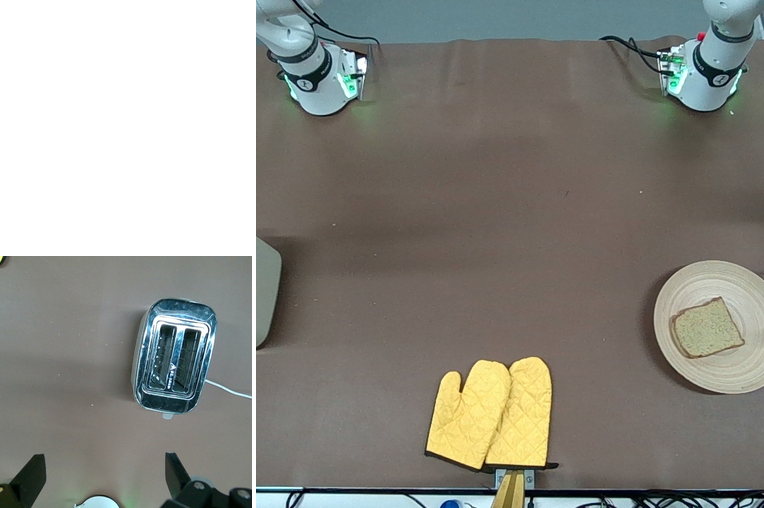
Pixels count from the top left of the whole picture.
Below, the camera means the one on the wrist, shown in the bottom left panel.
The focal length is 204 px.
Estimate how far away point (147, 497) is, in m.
0.715
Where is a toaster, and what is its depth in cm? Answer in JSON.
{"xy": [175, 371], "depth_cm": 44.0}
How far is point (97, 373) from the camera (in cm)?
62.6
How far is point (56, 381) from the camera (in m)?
0.633
